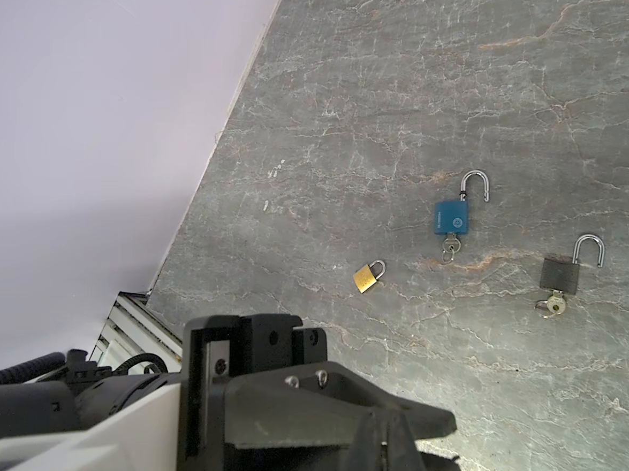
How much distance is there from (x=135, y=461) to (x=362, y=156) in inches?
16.52

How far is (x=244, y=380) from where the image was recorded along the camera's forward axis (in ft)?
0.477

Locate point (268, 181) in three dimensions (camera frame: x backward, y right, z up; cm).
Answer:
(-58.5, -6.5, 8.0)

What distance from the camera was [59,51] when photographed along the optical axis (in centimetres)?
53.9

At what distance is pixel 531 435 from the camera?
309 mm

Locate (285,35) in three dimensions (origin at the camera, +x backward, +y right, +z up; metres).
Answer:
(-0.649, -0.045, 0.332)

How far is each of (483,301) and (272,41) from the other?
55.6cm

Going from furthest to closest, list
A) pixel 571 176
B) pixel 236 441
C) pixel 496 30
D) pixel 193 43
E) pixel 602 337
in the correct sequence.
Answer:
1. pixel 193 43
2. pixel 496 30
3. pixel 571 176
4. pixel 602 337
5. pixel 236 441

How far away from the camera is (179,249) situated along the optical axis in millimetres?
667

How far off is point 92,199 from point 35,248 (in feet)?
0.306

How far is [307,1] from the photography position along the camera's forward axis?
2.092 feet

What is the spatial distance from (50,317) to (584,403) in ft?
2.400

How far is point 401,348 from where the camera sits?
1.313ft

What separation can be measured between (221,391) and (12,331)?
0.611m

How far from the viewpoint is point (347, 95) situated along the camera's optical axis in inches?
21.01

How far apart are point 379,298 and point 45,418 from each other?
31.6 cm

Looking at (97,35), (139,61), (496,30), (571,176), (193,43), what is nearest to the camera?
(571,176)

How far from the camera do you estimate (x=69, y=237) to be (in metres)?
0.620

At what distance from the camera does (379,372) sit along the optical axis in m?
0.409

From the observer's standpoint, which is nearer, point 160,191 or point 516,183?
point 516,183

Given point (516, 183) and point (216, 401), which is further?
point (516, 183)

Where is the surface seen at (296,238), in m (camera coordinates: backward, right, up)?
(-0.526, -0.020, -0.003)
